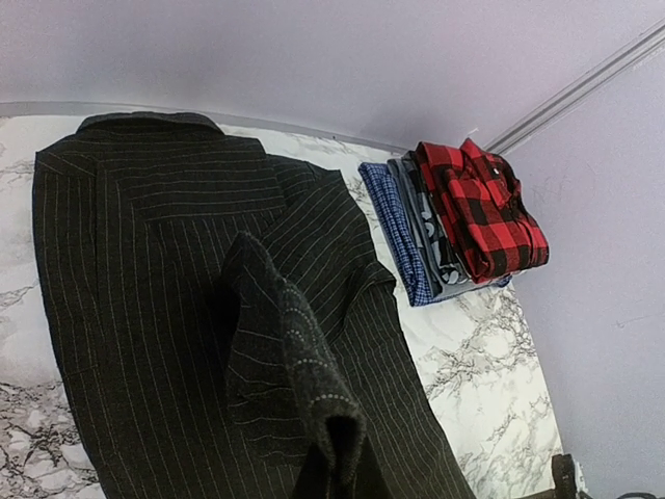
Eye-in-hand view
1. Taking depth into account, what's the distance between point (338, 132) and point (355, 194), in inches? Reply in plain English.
The segment joining point (338, 132) and point (355, 194) has a length of 4.7 inches.
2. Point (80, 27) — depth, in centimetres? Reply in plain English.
The range from the camera to point (80, 27) is 22.2 centimetres.
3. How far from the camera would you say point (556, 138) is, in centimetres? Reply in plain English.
Seen from the camera, point (556, 138) lies at a depth of 60.7 centimetres.
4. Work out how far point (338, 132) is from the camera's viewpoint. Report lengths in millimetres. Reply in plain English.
Relative to the camera, point (338, 132) sits at a depth of 525 millimetres.
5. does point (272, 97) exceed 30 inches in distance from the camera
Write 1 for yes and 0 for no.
0
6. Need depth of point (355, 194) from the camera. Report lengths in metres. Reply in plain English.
Along the camera's viewing axis, point (355, 194) is 0.480 metres out.
